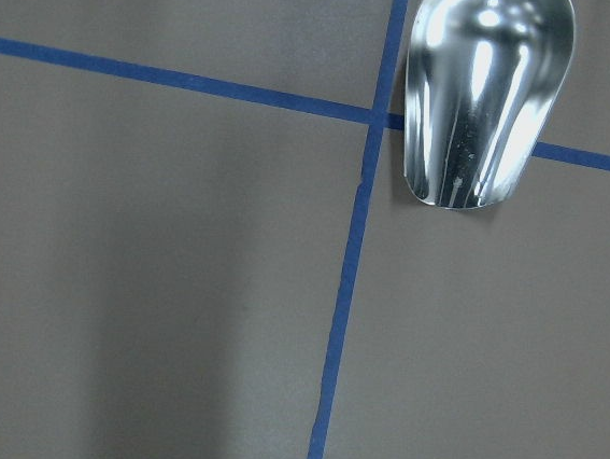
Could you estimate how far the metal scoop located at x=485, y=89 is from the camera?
Roughly 28.9 cm.
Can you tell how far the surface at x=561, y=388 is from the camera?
Roughly 33.0 cm.
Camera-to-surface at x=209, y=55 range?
Roughly 31.8 cm.
